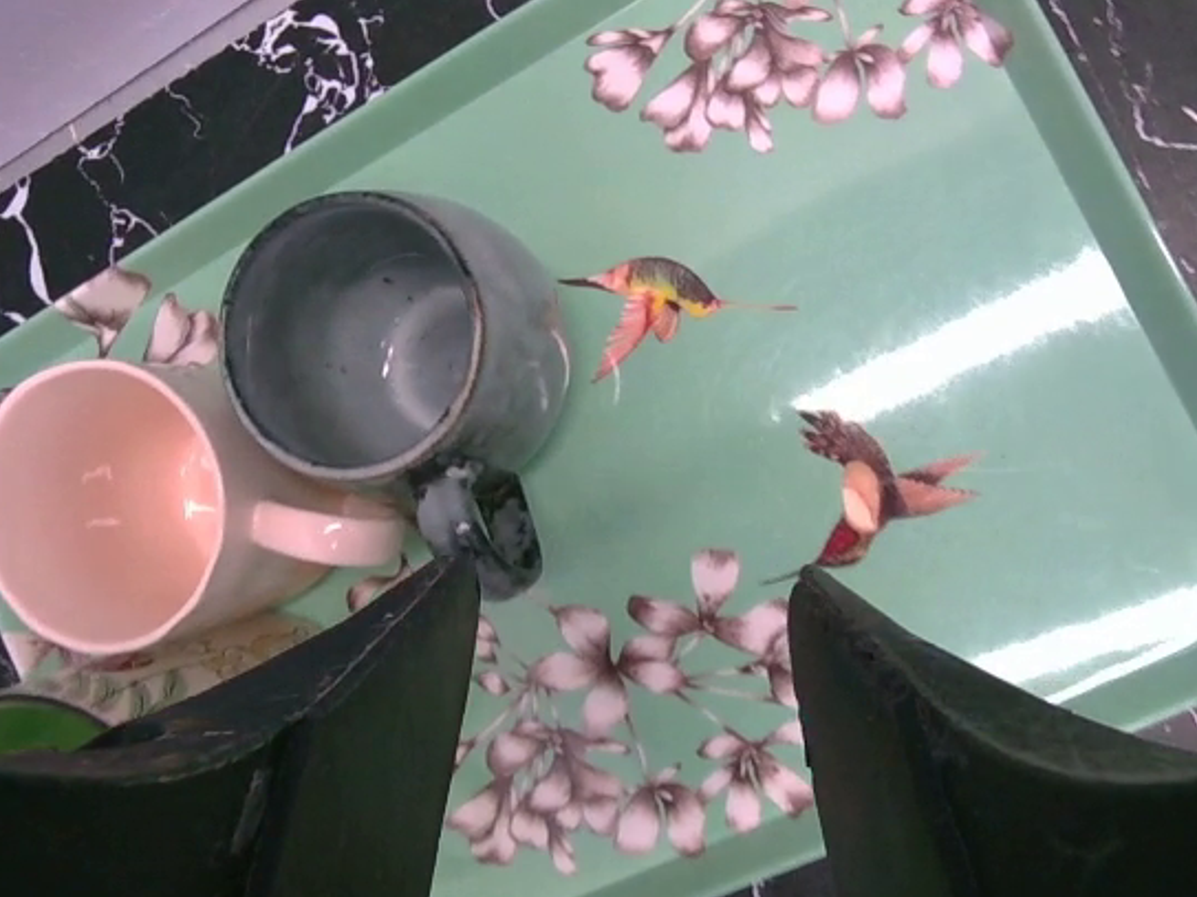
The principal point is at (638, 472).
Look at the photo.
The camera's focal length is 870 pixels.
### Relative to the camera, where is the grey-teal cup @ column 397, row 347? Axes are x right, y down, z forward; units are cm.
(-8.8, -4.6, 31.8)

